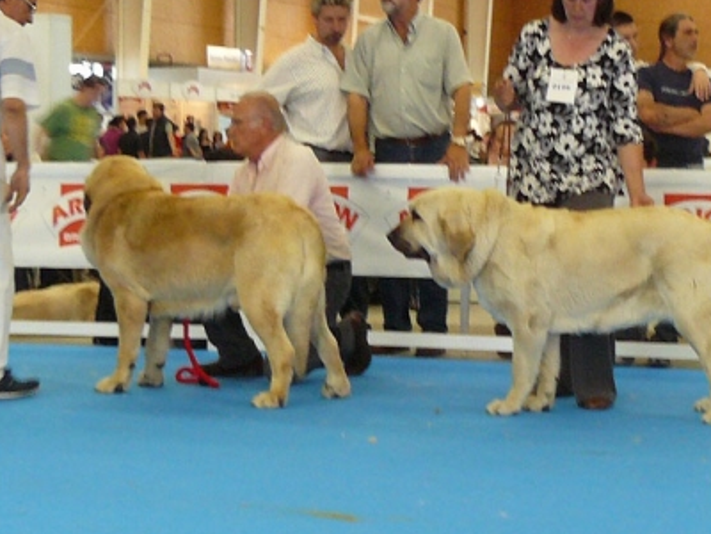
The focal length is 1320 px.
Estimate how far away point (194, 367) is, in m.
5.309
